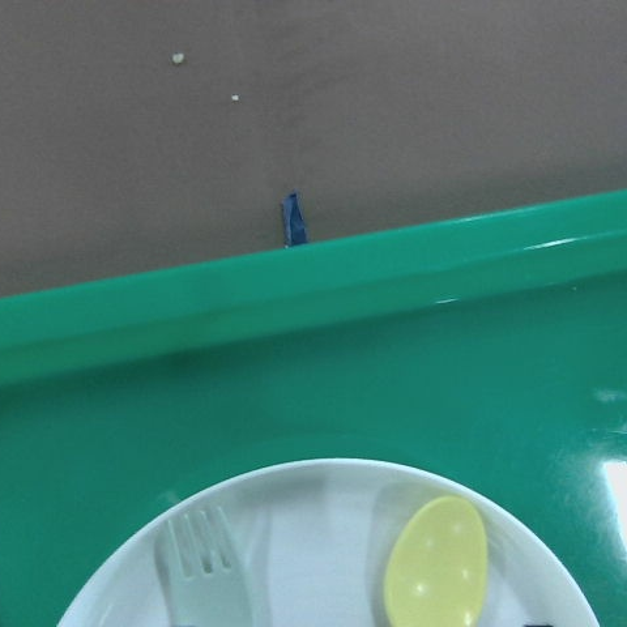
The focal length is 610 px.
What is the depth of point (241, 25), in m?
0.214
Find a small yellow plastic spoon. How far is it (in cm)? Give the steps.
Location: (435, 578)
Edges: (389, 561), (486, 561)
Apparent size = 486 - 389 = 97 px
Actual size ~ 3.3 cm
Distance = focal length * actual size / apparent size = 610 * 3.3 / 97 = 20.8 cm
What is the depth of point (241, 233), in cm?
21.2
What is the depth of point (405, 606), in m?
0.202
